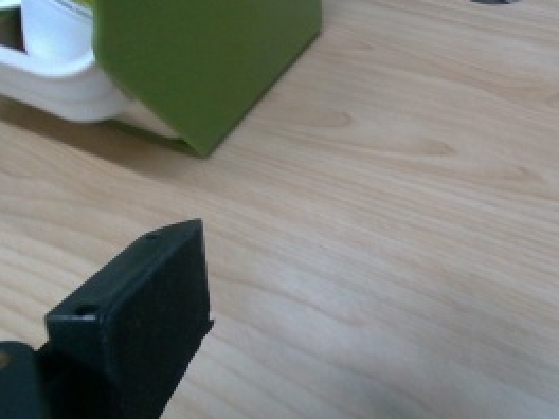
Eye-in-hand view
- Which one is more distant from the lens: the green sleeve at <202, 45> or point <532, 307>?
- Farther: the green sleeve at <202, 45>
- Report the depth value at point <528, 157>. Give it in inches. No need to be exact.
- Depth: 7 inches.
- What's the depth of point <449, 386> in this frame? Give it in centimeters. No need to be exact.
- That's 13 centimeters.
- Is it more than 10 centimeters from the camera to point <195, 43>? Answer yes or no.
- Yes
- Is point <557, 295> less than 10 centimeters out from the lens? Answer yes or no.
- No
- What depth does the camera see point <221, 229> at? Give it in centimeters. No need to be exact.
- That's 18 centimeters.
